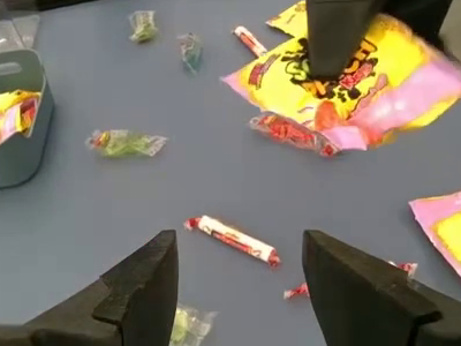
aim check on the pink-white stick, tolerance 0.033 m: No.
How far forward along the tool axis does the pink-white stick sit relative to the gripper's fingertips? 0.161 m.
